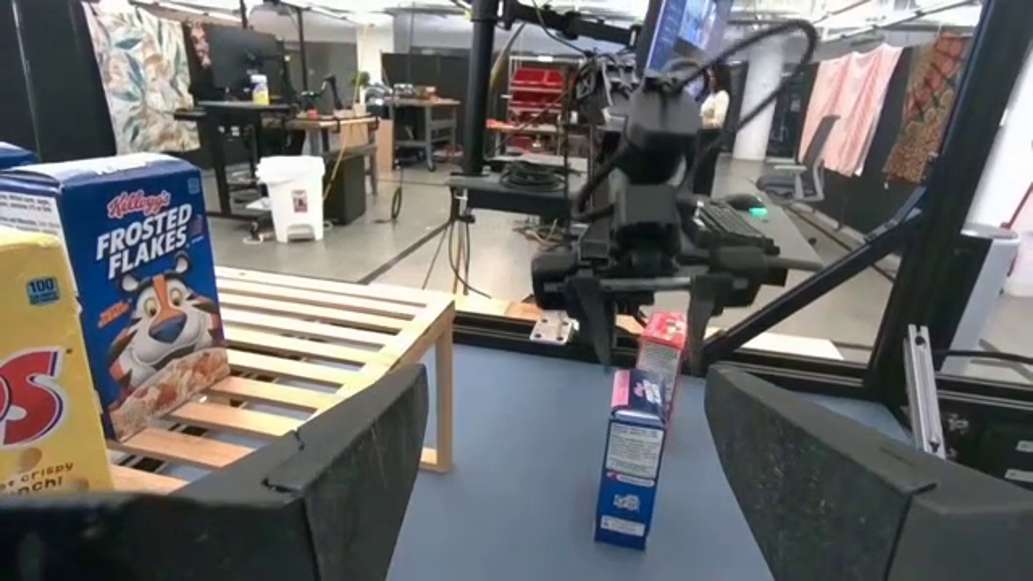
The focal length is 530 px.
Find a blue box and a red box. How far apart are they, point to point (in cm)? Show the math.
Blue box: at (636, 433), depth ≈ 37.0 cm
Red box: at (665, 333), depth ≈ 50.1 cm
Offset across the image ≈ 8.4 cm
Depth offset = 50.1 − 37.0 = 13.1 cm
Total distance = √(offset across the image² + depth offset²) = √(8.4² + 13.1²) = 15.6 cm
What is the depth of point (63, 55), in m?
4.310
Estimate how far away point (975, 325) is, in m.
1.296
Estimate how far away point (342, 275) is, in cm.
325.7
